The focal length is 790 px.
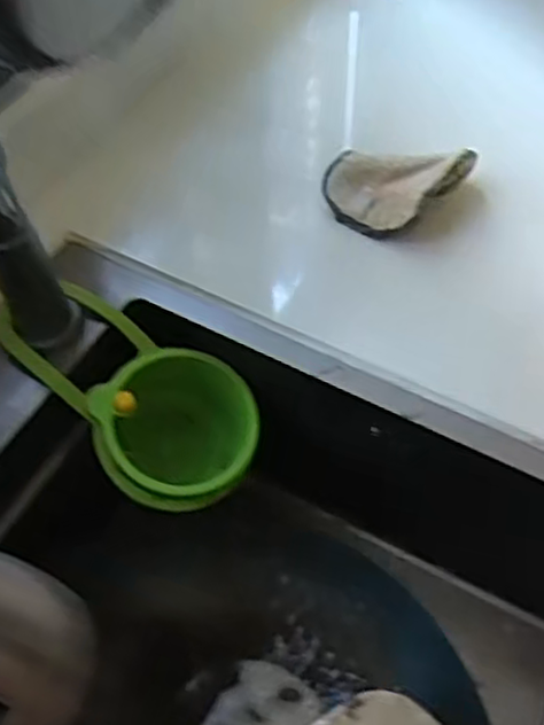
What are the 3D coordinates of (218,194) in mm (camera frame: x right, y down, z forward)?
(-53, -166, 775)

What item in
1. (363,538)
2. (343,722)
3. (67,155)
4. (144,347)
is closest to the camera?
(343,722)

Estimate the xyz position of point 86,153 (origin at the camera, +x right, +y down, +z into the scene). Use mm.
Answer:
(-173, -196, 735)

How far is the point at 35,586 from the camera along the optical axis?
230 mm

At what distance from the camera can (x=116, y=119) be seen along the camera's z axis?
0.712 metres

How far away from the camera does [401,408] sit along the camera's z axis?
50.3cm

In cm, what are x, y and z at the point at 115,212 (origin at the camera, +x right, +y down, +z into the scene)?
(-15.4, -14.8, 78.2)

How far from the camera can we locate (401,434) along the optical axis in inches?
20.38

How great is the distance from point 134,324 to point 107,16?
29.9 cm

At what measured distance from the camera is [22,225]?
1.554ft

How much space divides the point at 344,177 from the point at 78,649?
16.37 inches

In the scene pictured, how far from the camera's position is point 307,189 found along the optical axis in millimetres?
774

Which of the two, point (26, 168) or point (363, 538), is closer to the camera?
point (363, 538)

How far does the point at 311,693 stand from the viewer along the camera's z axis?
1.944 feet

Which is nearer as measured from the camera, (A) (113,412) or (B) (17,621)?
(B) (17,621)

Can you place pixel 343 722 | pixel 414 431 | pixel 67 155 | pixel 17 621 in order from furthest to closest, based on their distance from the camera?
pixel 67 155 → pixel 414 431 → pixel 343 722 → pixel 17 621

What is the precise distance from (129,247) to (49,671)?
617 millimetres

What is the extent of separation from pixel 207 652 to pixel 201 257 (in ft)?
1.262

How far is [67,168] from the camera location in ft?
2.442

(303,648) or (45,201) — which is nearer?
(303,648)

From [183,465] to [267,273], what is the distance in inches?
11.37

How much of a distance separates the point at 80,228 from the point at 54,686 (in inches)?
24.04

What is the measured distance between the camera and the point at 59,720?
0.748 ft
